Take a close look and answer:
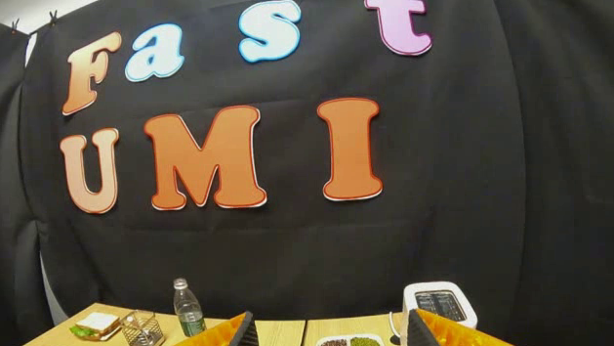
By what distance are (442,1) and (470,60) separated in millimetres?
256

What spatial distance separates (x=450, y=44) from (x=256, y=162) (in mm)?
692

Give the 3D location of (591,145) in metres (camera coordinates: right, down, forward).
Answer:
(0.711, -0.086, 0.538)

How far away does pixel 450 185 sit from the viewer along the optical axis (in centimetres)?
78.6

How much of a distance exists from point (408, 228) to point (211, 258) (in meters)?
0.56

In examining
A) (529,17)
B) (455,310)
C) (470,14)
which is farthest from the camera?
(470,14)

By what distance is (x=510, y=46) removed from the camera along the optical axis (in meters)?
0.77

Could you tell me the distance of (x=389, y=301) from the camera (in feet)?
2.62

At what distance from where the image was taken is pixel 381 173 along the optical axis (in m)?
0.80

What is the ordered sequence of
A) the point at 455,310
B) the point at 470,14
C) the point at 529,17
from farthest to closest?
1. the point at 470,14
2. the point at 529,17
3. the point at 455,310

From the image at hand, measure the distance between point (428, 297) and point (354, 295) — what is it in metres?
0.32

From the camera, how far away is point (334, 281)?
80.5 cm

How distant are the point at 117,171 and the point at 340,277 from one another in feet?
2.44

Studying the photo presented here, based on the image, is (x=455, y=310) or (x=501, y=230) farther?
(x=501, y=230)

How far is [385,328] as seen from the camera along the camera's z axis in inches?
25.31

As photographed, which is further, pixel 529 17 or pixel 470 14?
pixel 470 14

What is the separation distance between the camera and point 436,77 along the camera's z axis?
79.2cm

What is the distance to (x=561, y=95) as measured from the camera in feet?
2.02

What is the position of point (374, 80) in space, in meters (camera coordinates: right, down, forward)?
(0.181, -0.287, 0.805)

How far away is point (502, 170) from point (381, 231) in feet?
1.34

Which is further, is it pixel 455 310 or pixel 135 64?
pixel 135 64

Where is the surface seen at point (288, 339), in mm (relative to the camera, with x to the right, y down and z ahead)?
(-51, 449, 647)

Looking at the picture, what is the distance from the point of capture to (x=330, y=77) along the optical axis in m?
0.81
